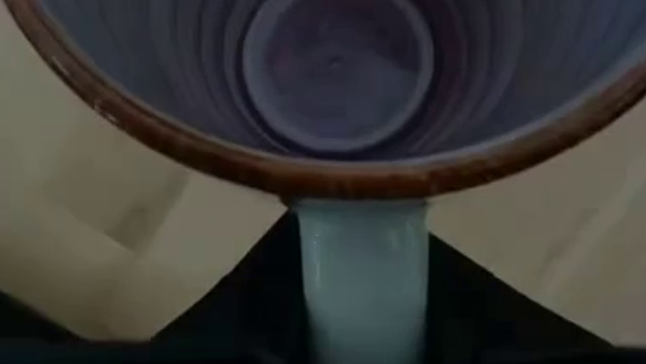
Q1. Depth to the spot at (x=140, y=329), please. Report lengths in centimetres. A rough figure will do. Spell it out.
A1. twenty-three centimetres

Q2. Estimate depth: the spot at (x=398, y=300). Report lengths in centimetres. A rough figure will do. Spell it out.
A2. seven centimetres

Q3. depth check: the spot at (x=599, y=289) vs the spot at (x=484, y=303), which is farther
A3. the spot at (x=599, y=289)

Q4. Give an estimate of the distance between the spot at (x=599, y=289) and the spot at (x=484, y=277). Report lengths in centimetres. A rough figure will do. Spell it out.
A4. seventeen centimetres

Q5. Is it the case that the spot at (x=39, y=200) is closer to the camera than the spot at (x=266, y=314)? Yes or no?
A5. no

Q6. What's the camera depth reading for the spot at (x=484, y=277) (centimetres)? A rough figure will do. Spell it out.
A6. eight centimetres

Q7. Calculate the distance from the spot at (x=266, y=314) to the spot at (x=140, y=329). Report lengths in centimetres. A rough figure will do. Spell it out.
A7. eighteen centimetres

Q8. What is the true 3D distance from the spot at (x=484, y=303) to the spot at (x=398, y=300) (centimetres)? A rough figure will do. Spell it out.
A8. one centimetre

